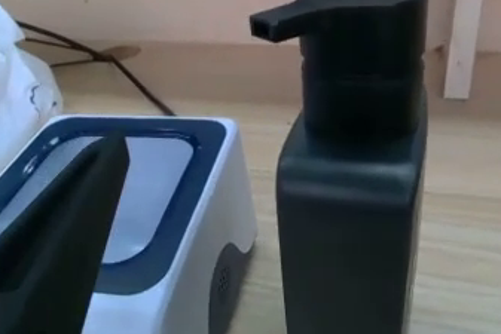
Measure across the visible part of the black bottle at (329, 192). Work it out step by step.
Physical size ≈ 3.3 cm
Edge pixels: (276, 192), (421, 194)
Size in pixels = √((421 − 276)² + (194 − 192)²) = 145 px
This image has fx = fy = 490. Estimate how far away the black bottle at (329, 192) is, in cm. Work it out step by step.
Depth = focal length × physical size / size in pixels = 490 × 3.3 / 145 = 11.2 cm
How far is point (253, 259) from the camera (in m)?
0.233
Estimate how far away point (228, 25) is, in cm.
49.4
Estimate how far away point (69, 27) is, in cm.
54.7
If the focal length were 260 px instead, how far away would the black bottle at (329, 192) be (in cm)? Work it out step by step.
Depth = focal length × physical size / size in pixels = 260 × 3.3 / 145 = 5.9 cm
